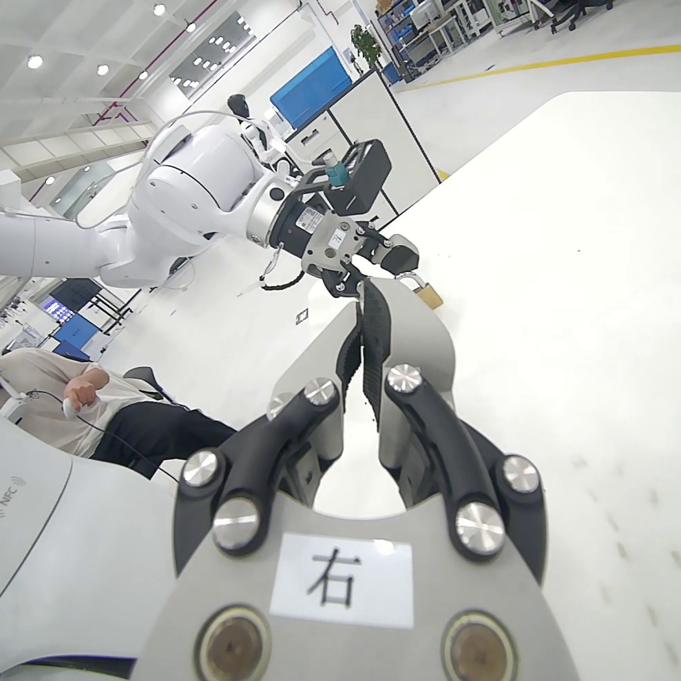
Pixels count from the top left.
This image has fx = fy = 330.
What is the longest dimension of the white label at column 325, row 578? 2.2 cm
